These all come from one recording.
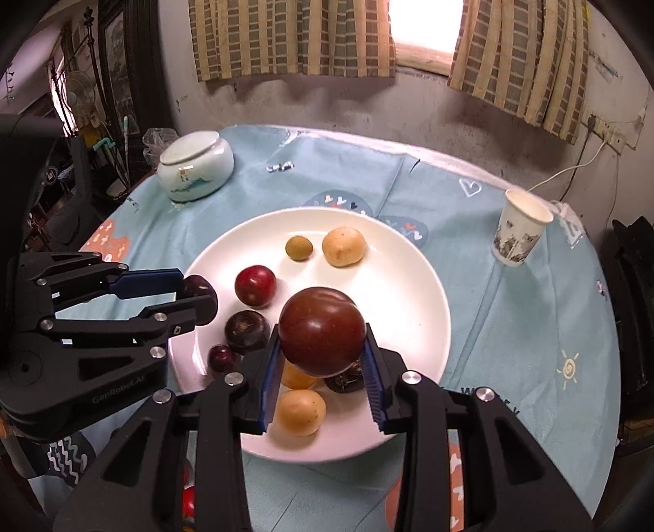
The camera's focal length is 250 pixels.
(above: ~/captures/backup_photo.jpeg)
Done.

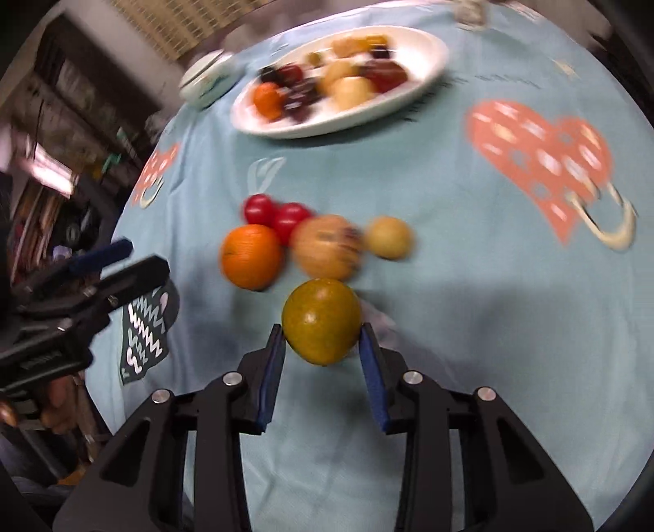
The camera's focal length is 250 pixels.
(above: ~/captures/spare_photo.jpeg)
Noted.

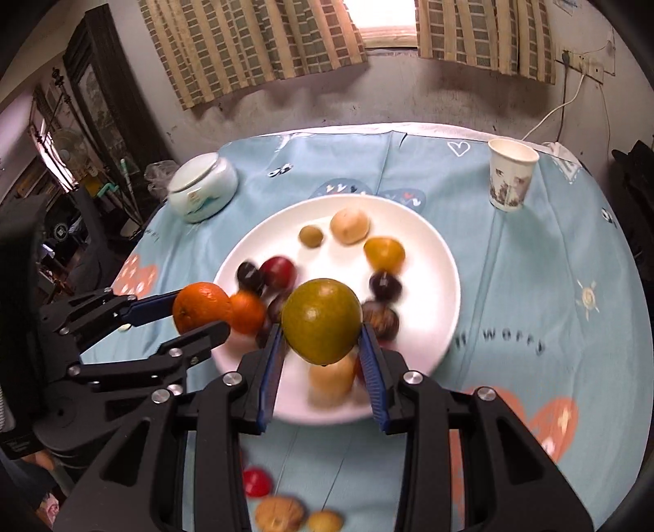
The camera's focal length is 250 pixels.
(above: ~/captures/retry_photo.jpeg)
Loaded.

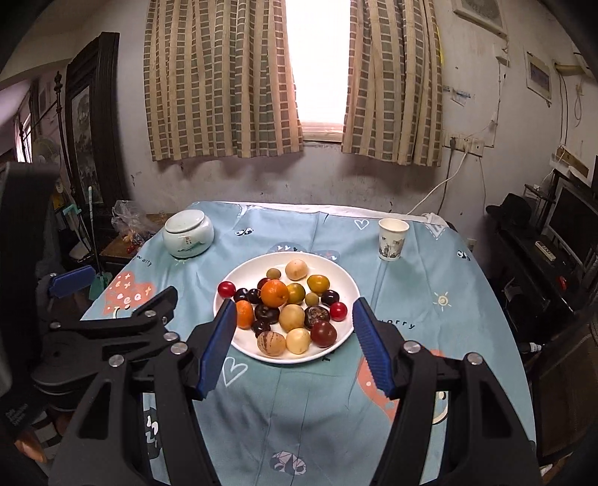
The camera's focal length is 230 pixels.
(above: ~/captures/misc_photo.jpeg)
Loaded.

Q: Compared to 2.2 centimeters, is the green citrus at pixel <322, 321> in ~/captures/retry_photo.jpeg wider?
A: Yes.
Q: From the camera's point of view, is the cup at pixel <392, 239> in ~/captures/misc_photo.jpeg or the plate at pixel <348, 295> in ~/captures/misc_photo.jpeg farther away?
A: The cup.
